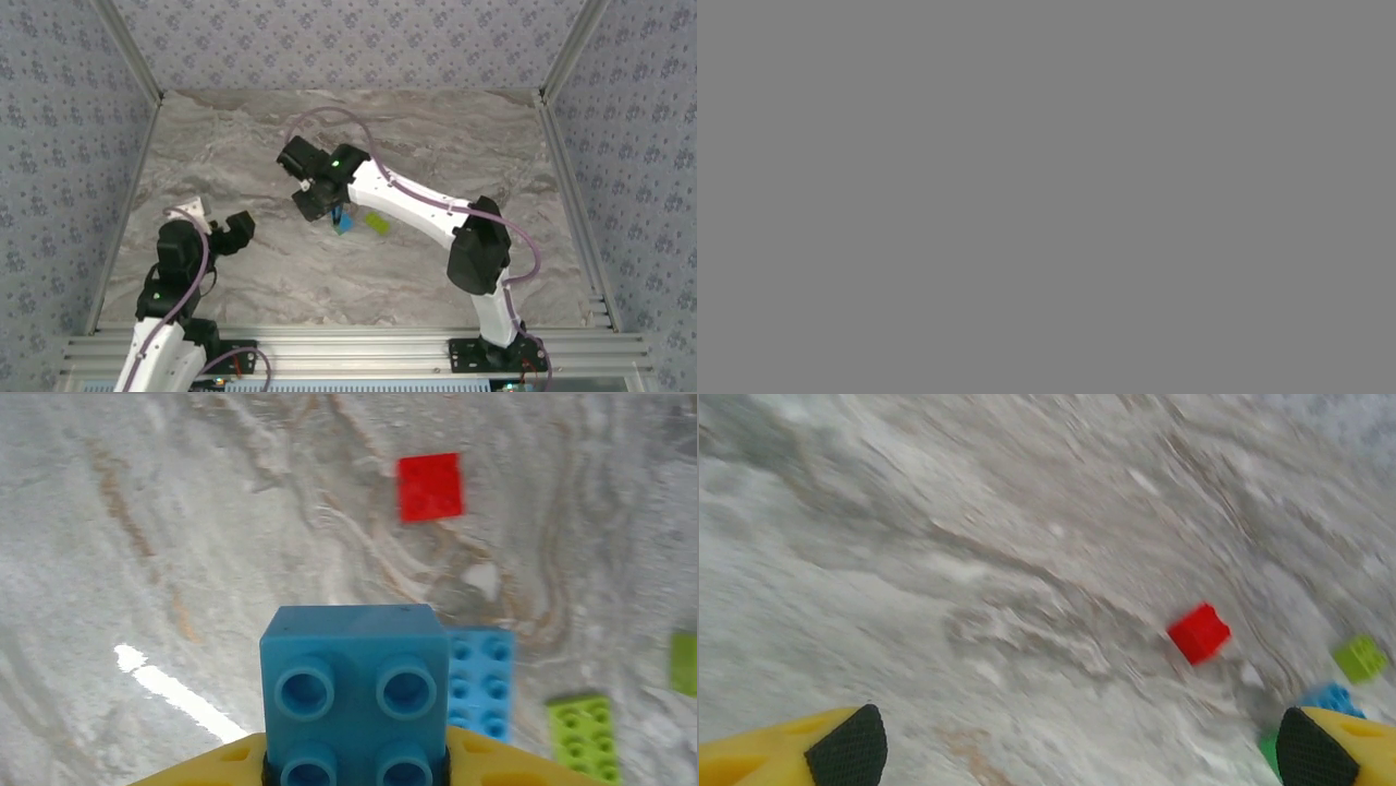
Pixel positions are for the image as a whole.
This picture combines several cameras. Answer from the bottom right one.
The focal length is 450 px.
Are the gripper fingertips closer than 300 millimetres to the red brick at (1198, 632)? Write 1 for yes and 0 for no. 1
With respect to the gripper, is the lime brick at (1359, 657) located on the left or on the right? Right.
How far does the hand need to go straight ahead to be even with the blue brick at (1326, 697)? Write numbers in words. One hundred thirty-seven millimetres.
how far till the fingertips are even with the lime brick at (1359, 657)
Write numbers in words. Two hundred forty millimetres.
can u tell if the blue brick at (1326, 697) is left or right of gripper Right.
